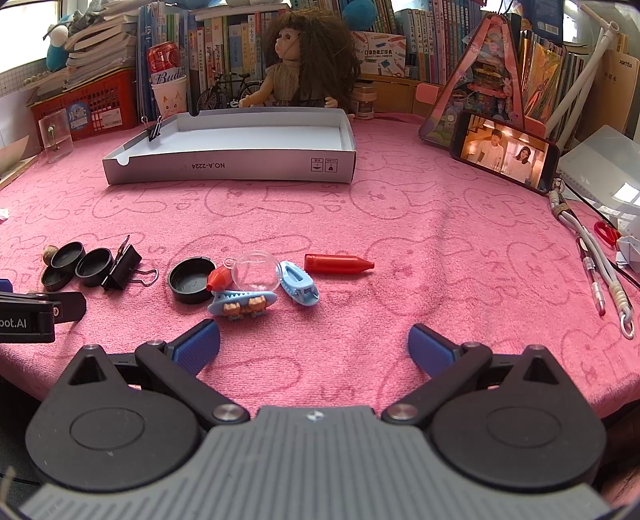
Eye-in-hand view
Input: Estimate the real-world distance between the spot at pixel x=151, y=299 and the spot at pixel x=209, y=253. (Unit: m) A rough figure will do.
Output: 0.06 meters
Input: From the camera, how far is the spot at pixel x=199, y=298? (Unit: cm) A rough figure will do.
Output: 17 centimeters
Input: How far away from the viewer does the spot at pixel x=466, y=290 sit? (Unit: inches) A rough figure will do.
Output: 7 inches
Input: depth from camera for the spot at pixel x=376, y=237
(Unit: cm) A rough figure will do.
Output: 23 centimeters
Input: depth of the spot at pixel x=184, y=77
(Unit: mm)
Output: 490 millimeters
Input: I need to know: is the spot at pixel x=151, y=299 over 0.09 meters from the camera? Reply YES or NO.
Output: YES
